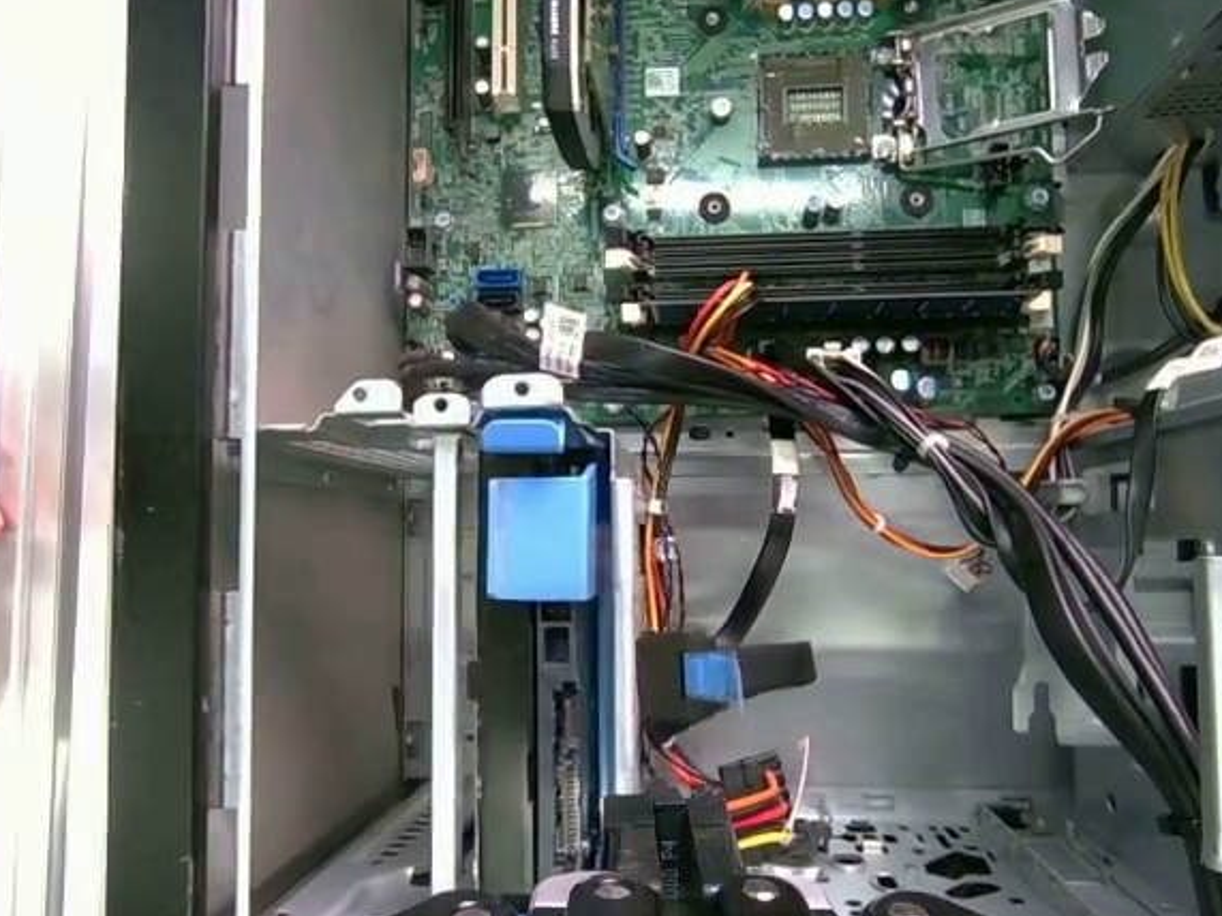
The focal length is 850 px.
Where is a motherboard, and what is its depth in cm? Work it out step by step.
Pixel: (632, 142)
Edges: (411, 196), (1056, 196)
Span in pixels = 1056 - 411 = 645 px
Physical span: about 24.1 cm
Distance from the camera = focal length * physical span / span in pixels = 850 * 24.1 / 645 = 31.8 cm
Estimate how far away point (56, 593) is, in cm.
35.9
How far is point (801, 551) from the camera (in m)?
0.33
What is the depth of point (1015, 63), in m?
0.31
